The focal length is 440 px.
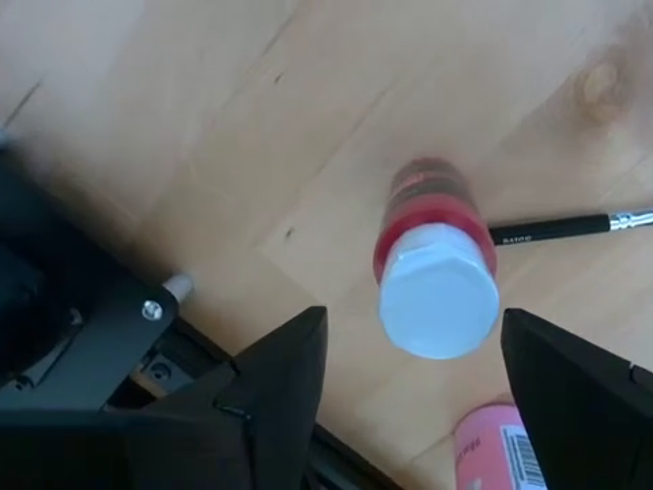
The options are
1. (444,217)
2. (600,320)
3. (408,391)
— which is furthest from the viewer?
(408,391)

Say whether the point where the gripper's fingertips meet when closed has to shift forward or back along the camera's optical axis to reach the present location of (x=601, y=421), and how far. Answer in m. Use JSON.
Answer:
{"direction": "back", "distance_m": 0.045}

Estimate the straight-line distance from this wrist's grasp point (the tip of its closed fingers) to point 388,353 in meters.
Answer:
0.116

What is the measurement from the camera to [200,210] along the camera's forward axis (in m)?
0.210

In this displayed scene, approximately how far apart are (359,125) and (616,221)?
0.113m

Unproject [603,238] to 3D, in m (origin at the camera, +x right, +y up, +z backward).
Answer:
(0.119, 0.003, -0.177)

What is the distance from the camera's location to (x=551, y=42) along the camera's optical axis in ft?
0.513

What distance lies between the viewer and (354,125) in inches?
7.17

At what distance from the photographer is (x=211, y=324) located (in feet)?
0.760

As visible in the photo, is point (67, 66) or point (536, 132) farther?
point (67, 66)

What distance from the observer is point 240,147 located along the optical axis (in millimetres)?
195

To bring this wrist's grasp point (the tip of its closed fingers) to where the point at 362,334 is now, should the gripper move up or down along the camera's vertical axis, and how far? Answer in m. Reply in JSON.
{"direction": "down", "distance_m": 0.024}

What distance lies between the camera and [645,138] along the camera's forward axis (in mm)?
161

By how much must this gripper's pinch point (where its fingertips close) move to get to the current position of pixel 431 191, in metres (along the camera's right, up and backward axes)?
(0.010, 0.036, -0.021)

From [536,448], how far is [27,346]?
0.200 m

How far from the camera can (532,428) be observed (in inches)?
3.35

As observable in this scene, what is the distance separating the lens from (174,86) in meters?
0.191

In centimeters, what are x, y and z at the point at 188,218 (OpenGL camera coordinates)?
(-6.3, 1.2, -21.2)

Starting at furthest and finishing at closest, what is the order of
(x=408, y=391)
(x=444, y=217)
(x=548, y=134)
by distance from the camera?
(x=408, y=391) → (x=548, y=134) → (x=444, y=217)

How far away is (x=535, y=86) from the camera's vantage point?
0.163 meters

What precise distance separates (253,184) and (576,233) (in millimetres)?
140

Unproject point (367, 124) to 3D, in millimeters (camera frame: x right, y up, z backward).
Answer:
(17, 50, -181)

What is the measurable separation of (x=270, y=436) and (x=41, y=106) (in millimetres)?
202

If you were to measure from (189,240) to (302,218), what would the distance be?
5.7cm

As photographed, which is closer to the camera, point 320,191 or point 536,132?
point 536,132

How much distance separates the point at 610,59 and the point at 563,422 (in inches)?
5.69

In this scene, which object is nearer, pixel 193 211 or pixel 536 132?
pixel 536 132
